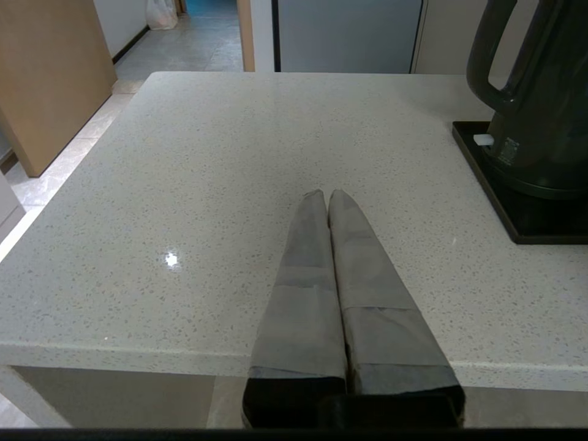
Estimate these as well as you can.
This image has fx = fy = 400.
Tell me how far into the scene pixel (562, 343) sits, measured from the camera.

32.9 centimeters, roughly.

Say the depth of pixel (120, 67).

It's roughly 267.2 centimeters from the lens.

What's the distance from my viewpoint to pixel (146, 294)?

It's roughly 37.1 centimeters from the lens.

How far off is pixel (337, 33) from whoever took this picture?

Looks like 163.5 centimeters.

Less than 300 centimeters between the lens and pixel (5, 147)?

yes

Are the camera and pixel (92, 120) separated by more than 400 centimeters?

no

